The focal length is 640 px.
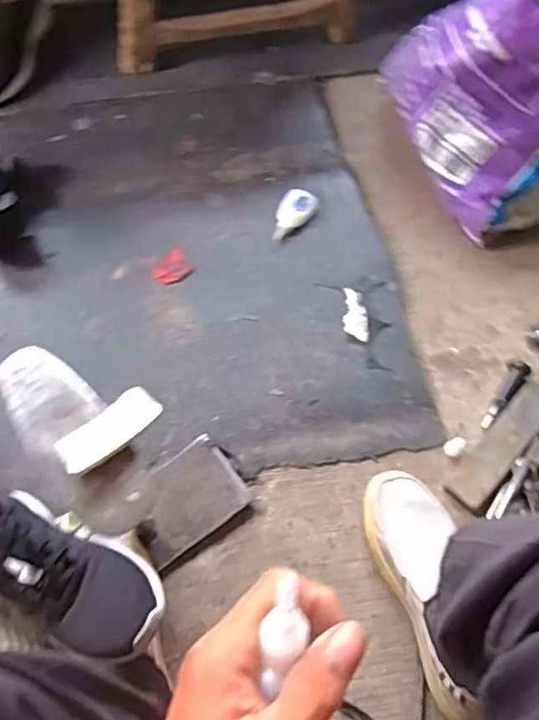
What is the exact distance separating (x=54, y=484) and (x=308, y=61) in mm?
824

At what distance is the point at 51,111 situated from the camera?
0.925m

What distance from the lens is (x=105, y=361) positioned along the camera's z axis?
0.799 metres

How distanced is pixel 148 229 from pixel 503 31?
0.510m

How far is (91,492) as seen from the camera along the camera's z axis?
41.2 cm

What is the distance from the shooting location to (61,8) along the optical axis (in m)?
0.952

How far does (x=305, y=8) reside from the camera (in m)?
0.942

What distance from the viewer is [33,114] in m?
0.918

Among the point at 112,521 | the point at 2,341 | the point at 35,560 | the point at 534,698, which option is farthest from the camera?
the point at 2,341

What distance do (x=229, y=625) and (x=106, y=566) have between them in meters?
0.344

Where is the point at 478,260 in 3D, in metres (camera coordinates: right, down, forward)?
(0.295, -0.141, 0.889)

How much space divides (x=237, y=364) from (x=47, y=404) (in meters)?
0.398

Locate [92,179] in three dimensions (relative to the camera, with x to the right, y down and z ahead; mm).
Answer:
(-252, -257, 898)

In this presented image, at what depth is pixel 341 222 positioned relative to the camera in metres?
0.898

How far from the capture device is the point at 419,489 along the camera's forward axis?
718mm

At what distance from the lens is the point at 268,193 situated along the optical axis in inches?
35.86

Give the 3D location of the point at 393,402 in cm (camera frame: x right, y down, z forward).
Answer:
(15.9, 5.4, 81.5)

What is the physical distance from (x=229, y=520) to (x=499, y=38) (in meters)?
0.649

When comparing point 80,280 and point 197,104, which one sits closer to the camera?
point 80,280

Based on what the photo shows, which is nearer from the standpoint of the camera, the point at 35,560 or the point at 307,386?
the point at 35,560

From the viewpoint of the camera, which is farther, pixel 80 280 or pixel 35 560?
pixel 80 280

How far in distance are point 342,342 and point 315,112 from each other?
0.382 m

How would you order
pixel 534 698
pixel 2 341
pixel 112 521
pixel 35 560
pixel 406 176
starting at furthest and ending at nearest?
1. pixel 406 176
2. pixel 2 341
3. pixel 35 560
4. pixel 112 521
5. pixel 534 698
